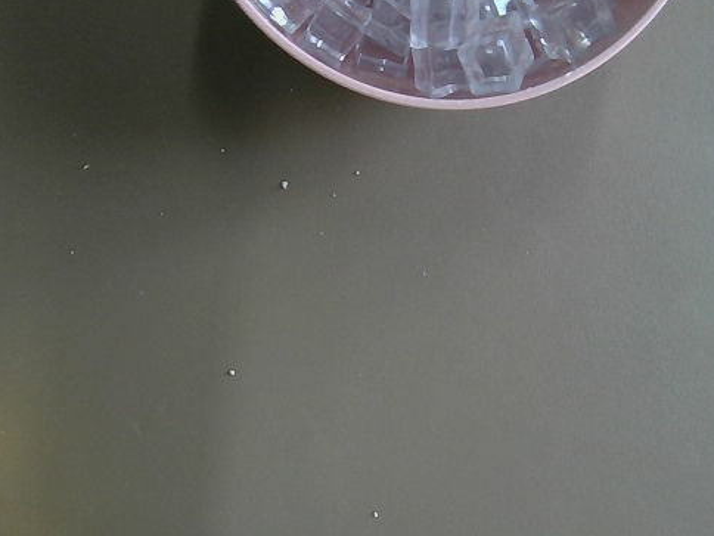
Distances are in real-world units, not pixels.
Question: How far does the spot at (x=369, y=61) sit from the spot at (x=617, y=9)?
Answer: ~0.105 metres.

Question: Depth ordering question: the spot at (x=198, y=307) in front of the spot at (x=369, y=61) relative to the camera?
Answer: No.

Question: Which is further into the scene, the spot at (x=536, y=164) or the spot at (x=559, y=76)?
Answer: The spot at (x=536, y=164).

